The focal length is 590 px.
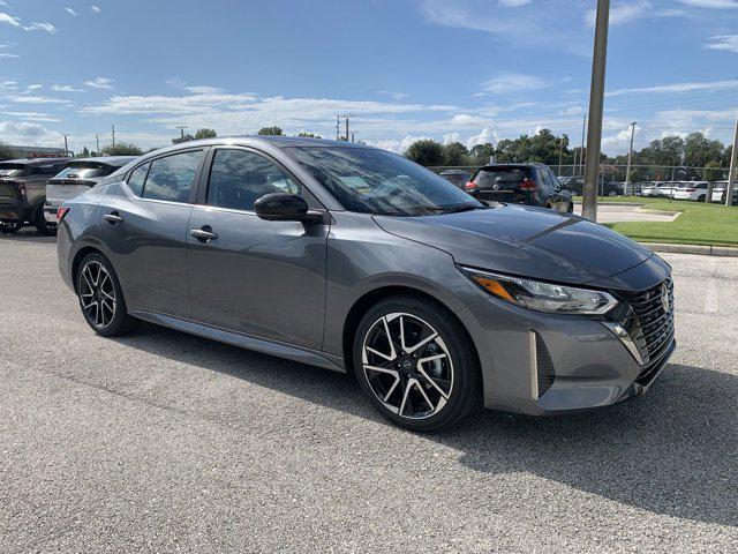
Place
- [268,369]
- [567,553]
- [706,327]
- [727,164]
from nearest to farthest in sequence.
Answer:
[567,553], [268,369], [706,327], [727,164]

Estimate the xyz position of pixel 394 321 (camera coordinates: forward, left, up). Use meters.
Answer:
(3.15, -0.14, -0.24)

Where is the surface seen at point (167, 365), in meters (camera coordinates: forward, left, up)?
(4.35, 1.48, -0.65)

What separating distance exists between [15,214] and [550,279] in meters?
13.9

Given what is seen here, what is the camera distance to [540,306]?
277 cm

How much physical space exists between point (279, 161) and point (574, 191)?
34.7 m

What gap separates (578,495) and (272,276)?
206 centimetres

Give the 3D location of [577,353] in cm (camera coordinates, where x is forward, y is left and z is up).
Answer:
(274, -96, -35)

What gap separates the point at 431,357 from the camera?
10.0 feet

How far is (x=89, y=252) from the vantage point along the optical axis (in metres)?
5.04

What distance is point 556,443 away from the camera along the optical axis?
309 cm

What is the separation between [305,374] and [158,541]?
1.89m

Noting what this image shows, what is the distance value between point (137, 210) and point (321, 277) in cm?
196

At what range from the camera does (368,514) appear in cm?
249

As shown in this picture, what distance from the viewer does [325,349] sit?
11.4 ft

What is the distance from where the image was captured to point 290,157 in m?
3.80

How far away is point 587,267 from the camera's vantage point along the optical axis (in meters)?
2.93

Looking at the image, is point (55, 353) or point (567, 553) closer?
point (567, 553)

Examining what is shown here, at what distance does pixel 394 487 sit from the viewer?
269cm

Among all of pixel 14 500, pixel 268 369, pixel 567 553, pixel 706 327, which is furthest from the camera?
pixel 706 327

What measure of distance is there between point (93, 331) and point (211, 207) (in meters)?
2.02

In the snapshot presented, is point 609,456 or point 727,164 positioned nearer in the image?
point 609,456

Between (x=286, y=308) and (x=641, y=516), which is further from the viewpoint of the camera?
(x=286, y=308)
